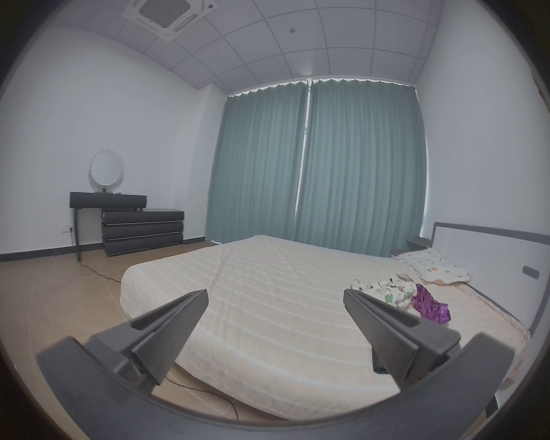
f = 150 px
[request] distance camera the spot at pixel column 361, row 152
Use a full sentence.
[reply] The camera's distance to the spot at pixel column 361, row 152 comes out to 1.64 m.
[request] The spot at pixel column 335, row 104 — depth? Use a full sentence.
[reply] From the look of it, the spot at pixel column 335, row 104 is 1.70 m from the camera.
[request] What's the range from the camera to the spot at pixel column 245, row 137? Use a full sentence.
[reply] The camera sees the spot at pixel column 245, row 137 at a depth of 2.25 m.
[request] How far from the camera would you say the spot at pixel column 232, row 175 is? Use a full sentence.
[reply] The z-distance from the camera to the spot at pixel column 232, row 175 is 2.36 m.
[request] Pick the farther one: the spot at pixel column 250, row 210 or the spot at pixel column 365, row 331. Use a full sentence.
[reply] Of the spot at pixel column 250, row 210 and the spot at pixel column 365, row 331, the one farther from the camera is the spot at pixel column 250, row 210.
